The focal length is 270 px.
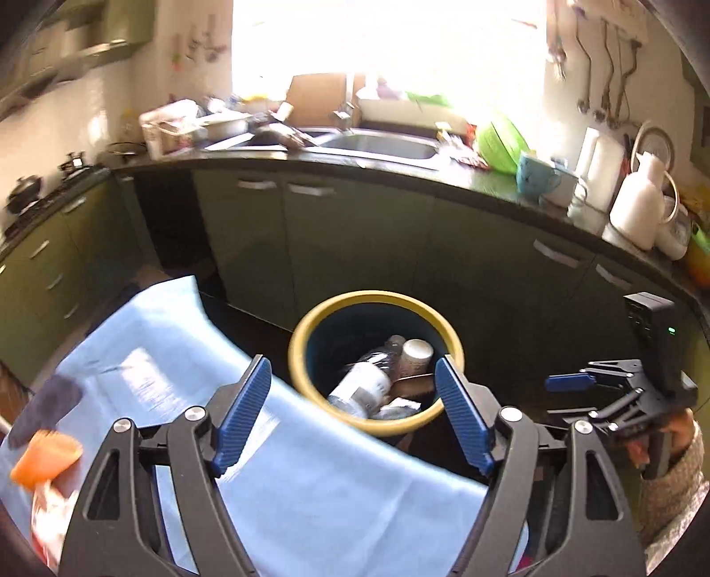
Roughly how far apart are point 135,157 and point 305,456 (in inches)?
69.51

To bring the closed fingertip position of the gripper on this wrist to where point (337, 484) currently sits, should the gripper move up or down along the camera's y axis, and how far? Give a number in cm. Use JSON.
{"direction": "down", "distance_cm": 13.0}

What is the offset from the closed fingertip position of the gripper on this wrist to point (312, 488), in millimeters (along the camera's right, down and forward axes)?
(-34, 132, 53)

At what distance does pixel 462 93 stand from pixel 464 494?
1.162 m

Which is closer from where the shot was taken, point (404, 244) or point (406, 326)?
point (406, 326)

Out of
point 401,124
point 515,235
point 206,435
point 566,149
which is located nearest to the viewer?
point 206,435

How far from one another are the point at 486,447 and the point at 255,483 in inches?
8.26

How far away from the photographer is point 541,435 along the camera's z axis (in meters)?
0.063

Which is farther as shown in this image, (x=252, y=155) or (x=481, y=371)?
(x=481, y=371)

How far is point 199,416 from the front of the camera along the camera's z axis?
67mm

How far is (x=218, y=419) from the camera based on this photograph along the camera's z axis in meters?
0.070

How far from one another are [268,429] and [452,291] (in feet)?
1.868

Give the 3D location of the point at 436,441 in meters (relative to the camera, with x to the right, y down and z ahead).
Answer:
(0.290, 0.517, 0.802)

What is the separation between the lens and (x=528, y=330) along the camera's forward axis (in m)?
0.628

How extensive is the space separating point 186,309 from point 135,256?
158.2cm

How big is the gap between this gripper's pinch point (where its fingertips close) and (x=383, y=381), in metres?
0.268

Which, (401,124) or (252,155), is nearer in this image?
(252,155)

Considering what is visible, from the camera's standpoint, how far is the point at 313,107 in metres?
0.963

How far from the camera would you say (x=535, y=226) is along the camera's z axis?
0.468m

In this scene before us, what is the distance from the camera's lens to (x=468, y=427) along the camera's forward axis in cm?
7.6

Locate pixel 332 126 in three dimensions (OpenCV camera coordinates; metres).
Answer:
(-0.080, -0.665, 0.958)

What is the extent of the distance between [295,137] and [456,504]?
794 millimetres

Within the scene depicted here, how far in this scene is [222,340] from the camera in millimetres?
304

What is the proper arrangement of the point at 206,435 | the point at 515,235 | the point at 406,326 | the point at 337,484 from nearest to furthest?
1. the point at 206,435
2. the point at 337,484
3. the point at 406,326
4. the point at 515,235

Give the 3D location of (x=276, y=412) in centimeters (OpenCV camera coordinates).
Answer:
(-7.3, 11.7, 23.6)

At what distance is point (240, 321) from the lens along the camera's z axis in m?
1.179

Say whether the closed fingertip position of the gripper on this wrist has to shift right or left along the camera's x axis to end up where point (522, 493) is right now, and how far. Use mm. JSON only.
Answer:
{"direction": "right", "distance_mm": 40}
